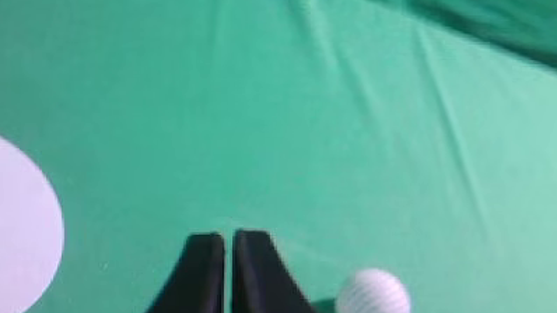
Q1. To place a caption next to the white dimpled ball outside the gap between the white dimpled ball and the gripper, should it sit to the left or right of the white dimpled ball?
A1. right

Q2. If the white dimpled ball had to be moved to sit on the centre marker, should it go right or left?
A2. left

